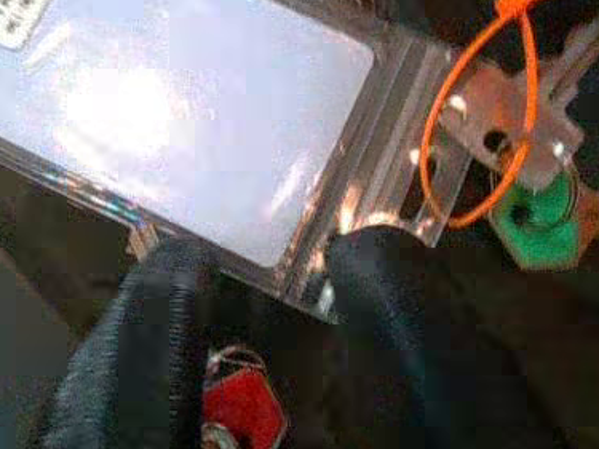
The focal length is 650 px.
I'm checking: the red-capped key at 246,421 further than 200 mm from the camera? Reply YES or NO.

NO

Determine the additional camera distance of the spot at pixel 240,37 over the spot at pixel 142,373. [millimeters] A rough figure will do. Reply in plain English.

Around 61 mm, I think.

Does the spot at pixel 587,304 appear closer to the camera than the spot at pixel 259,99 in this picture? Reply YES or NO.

NO

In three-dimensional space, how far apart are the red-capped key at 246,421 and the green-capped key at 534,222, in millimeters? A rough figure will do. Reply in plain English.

Roughly 72 mm in a straight line.

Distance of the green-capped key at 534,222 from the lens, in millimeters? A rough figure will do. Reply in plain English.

Close to 142 mm.

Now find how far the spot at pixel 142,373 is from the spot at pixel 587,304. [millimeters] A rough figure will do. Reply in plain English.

They're about 112 mm apart.

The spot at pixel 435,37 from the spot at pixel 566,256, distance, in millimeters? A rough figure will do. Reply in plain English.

Close to 54 mm.

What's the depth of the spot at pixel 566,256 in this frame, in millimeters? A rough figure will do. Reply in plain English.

Somewhere near 145 mm.

